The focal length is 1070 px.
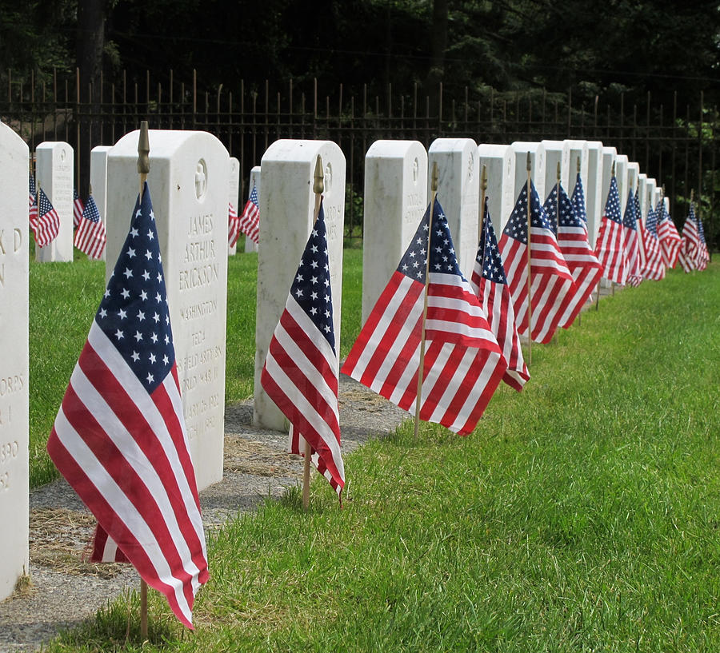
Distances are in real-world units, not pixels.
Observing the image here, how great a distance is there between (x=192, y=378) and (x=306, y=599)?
176 centimetres

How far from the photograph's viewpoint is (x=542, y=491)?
5703 mm

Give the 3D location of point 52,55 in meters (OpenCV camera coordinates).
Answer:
(-10.46, -9.22, 36.53)

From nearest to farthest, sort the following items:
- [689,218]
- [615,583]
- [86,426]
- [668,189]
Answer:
[86,426] < [615,583] < [689,218] < [668,189]

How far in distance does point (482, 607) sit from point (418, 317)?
2999 millimetres

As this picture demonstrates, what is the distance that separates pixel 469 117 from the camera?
32.0 m

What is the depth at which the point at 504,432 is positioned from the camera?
725cm

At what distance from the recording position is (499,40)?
112 ft

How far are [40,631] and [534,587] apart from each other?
1.98 meters

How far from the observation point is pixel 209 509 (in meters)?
5.62

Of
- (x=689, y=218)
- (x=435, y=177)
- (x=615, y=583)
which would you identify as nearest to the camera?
(x=615, y=583)

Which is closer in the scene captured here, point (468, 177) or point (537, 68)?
point (468, 177)

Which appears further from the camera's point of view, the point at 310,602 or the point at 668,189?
the point at 668,189

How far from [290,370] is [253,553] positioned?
1.03m

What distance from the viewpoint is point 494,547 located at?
4941 mm

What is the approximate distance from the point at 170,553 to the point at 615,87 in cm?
2868

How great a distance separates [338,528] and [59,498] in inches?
62.5

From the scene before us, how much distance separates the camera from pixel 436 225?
693 cm

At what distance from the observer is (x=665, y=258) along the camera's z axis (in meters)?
20.0

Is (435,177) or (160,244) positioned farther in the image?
(435,177)

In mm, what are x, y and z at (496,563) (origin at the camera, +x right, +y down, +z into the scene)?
(604, 1049, 4758)

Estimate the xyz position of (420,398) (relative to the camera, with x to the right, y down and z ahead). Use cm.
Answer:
(40, 48, 709)

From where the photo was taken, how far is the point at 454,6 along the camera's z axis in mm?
33906
